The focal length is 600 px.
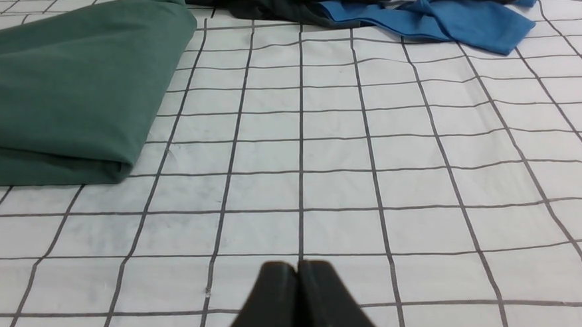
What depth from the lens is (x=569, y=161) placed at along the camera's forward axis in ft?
1.274

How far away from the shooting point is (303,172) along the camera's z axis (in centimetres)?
39.1

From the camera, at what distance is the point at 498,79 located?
48.2 centimetres

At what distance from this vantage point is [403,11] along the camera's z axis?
570mm

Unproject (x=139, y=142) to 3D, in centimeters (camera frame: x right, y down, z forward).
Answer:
(-10.1, -1.4, 40.0)

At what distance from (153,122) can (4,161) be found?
102 millimetres

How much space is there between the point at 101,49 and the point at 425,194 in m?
0.264

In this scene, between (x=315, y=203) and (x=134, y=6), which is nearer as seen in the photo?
(x=315, y=203)

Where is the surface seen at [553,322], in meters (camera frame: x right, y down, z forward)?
(0.122, 0.074, 0.287)

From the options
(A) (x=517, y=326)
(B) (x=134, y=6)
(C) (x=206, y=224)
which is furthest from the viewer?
(B) (x=134, y=6)

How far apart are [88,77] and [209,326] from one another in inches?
8.56

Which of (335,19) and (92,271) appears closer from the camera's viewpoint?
(92,271)

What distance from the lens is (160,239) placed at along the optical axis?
34.2 centimetres

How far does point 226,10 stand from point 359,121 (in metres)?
0.254

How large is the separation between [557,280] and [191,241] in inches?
7.57

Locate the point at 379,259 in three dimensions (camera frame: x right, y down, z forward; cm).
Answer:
(4.7, 5.1, 32.3)

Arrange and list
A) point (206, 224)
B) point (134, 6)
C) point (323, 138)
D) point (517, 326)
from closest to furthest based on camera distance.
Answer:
point (517, 326), point (206, 224), point (323, 138), point (134, 6)

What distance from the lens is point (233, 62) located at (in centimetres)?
52.9

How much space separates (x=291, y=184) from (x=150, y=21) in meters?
0.207

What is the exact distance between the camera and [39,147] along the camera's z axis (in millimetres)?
384

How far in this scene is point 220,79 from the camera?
0.504 m

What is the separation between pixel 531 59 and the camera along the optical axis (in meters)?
0.509

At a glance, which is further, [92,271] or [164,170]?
[164,170]
